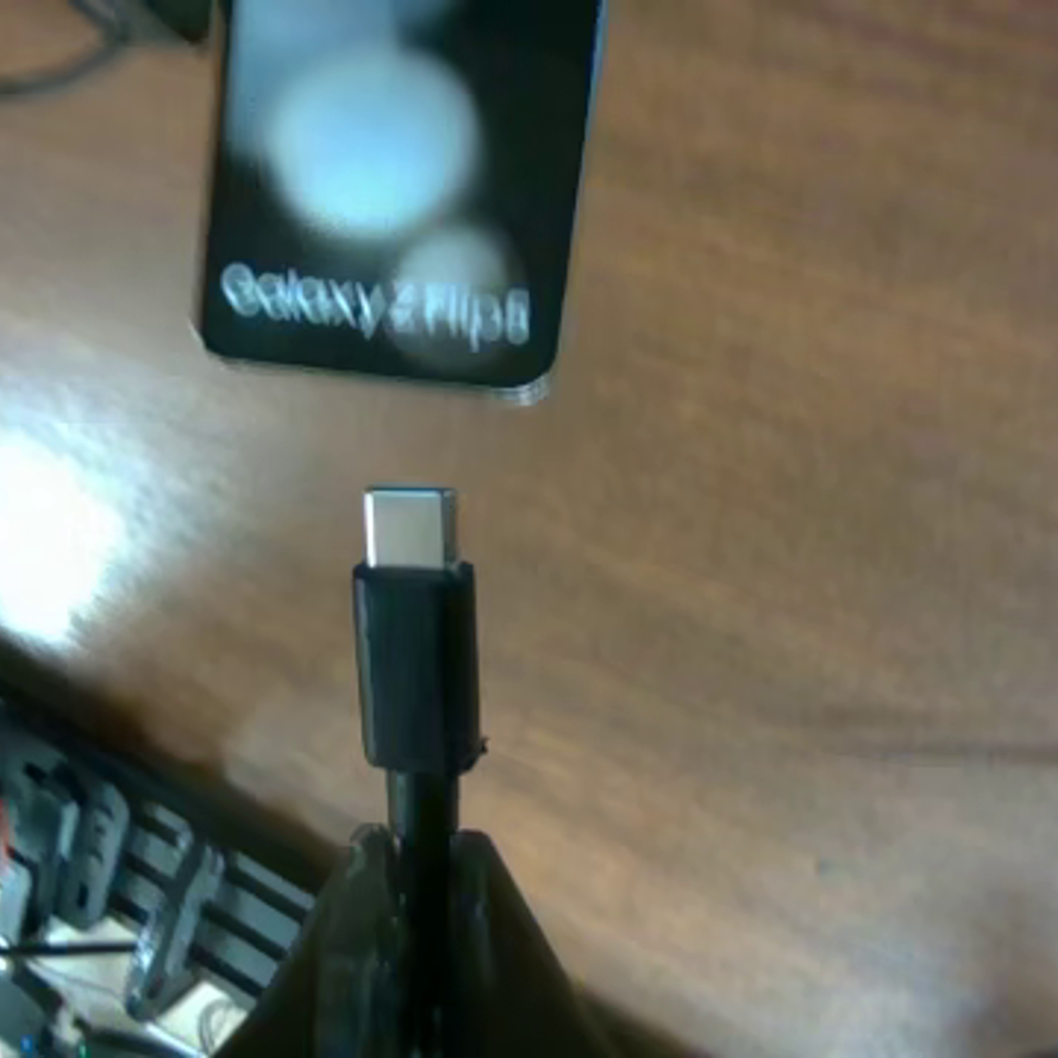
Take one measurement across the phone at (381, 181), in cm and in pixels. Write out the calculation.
True size ~ 6.7 cm
Edge pixels: (214, 164), (577, 201)
Apparent size = sqrt((577 - 214)**2 + (201 - 164)**2) = 365 px
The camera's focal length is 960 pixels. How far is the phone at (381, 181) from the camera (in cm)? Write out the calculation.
Depth = focal length * true size / apparent size = 960 * 6.7 / 365 = 17.6 cm
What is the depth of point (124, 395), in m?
0.384
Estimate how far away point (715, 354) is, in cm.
29.7
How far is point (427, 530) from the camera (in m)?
0.087
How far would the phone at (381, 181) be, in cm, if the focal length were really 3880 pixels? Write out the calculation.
Depth = focal length * true size / apparent size = 3880 * 6.7 / 365 = 71.2 cm
